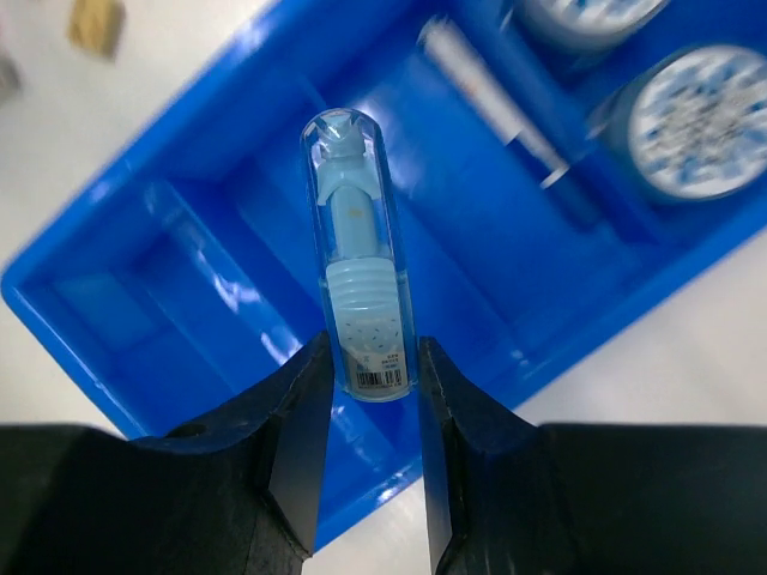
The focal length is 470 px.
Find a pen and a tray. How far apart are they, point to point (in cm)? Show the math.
Pen: pixel (491, 101), depth ≈ 24.8 cm
Tray: pixel (109, 229), depth ≈ 23.2 cm
Gap across the image ≈ 20.6 cm
Depth gap = 24.8 - 23.2 = 1.6 cm
Distance = √(gap across the image² + depth gap²) = √(20.6² + 1.6²) = 20.7 cm
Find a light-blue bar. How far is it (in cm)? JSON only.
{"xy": [357, 265], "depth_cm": 13.8}
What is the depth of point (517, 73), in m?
0.22
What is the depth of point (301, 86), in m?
0.25
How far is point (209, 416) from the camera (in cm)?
8.4
